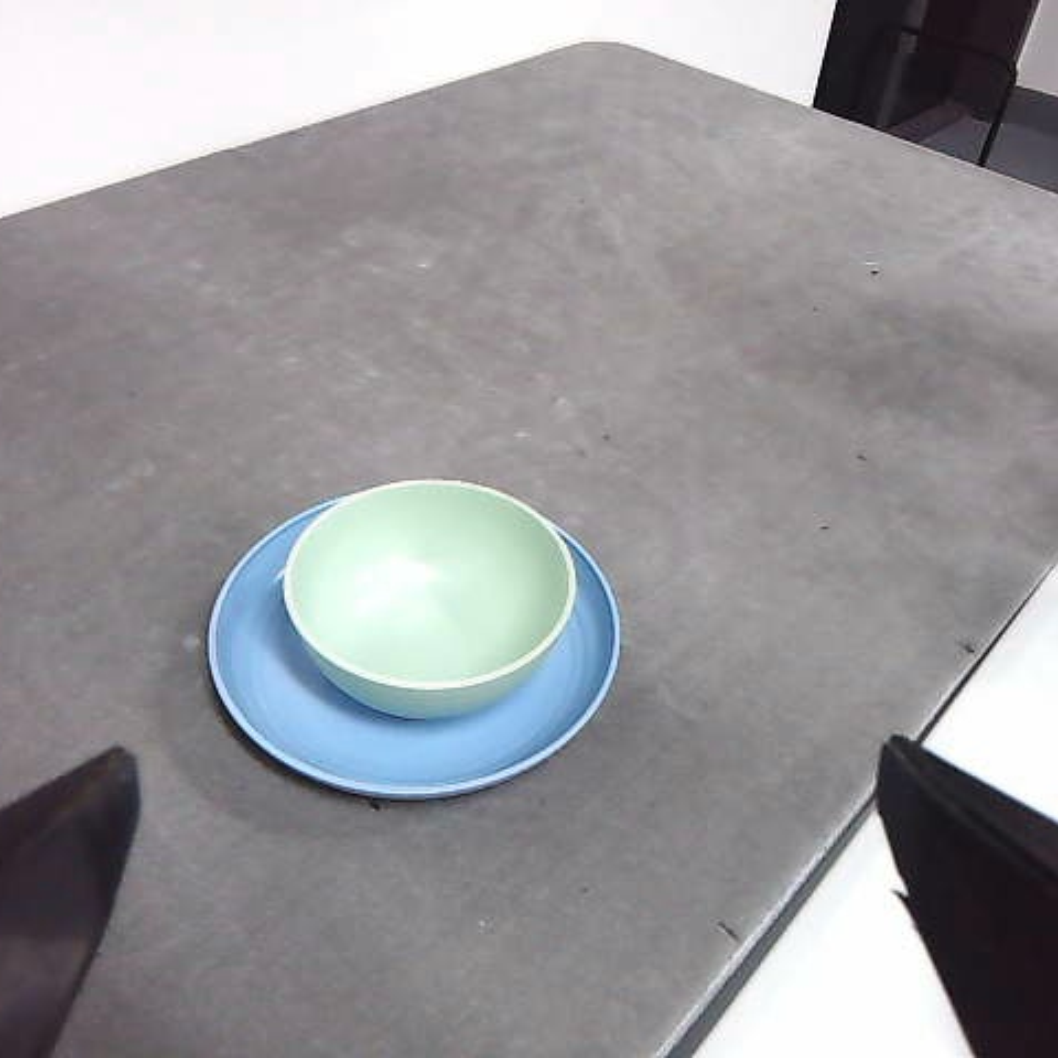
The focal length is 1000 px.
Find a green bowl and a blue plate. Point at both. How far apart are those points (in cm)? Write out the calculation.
Green bowl: at (430, 589), depth: about 52.5 cm
Blue plate: at (342, 743), depth: about 45.9 cm
Gap across the image: about 7.5 cm
Depth gap = 52.5 - 45.9 = 6.6 cm
Distance = sqrt(gap across the image^2 + depth gap^2) = sqrt(7.5^2 + 6.6^2) = 10.0 cm
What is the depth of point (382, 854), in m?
0.426
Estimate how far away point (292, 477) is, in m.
0.601
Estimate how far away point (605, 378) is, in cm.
69.5
